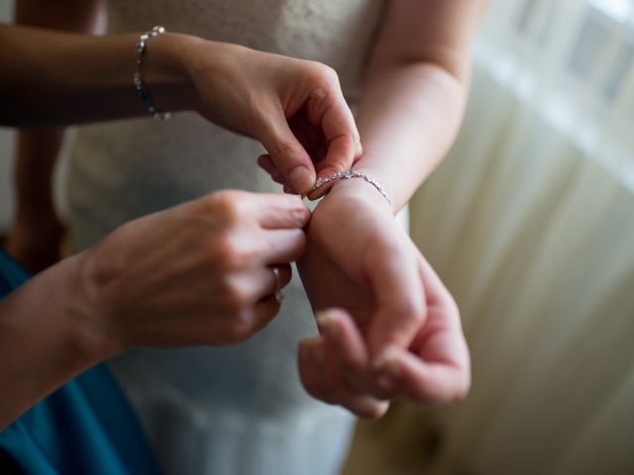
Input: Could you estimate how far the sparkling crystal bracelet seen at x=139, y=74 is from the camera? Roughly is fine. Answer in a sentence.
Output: Looking through the camera, the sparkling crystal bracelet seen at x=139, y=74 is about 62cm away.
